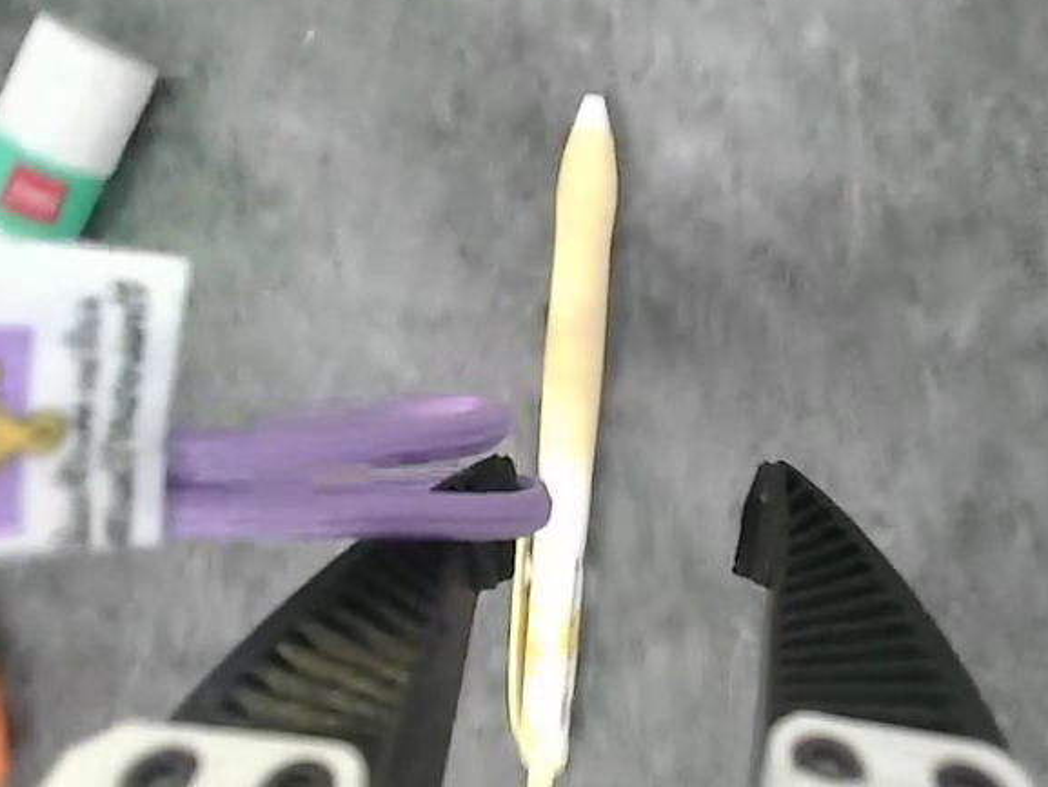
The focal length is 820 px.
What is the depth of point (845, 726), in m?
0.076
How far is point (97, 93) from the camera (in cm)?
14.7
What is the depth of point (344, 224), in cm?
16.4
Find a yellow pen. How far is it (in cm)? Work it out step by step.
Pixel: (578, 315)
Edge pixels: (541, 438), (597, 443)
Size in the image = √((597 - 541)² + (443 - 438)²) = 56 px
Actual size ≈ 1.1 cm
Depth = focal length · actual size / size in the image = 820 · 1.1 / 56 = 16.1 cm
